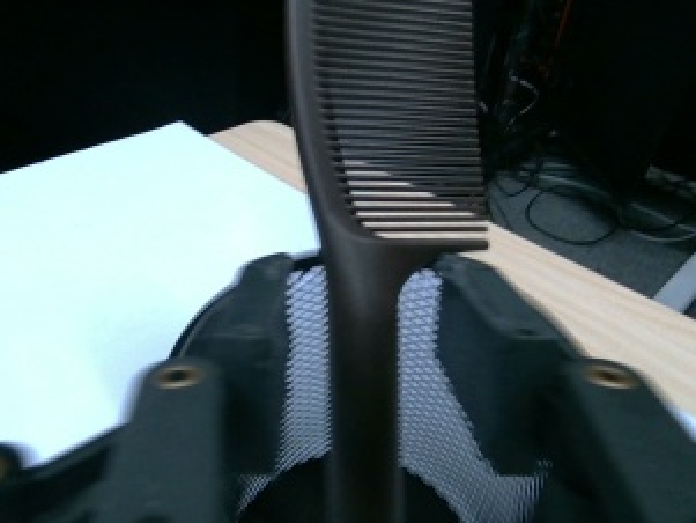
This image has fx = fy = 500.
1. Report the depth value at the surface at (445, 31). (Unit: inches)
4.5 in
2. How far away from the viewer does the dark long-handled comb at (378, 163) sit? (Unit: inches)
4.2 in
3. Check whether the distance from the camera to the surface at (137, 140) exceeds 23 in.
no
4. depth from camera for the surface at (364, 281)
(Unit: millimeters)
98 mm
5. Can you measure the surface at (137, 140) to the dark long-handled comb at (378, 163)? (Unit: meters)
0.358 m
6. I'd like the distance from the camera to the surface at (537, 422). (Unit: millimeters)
78 mm
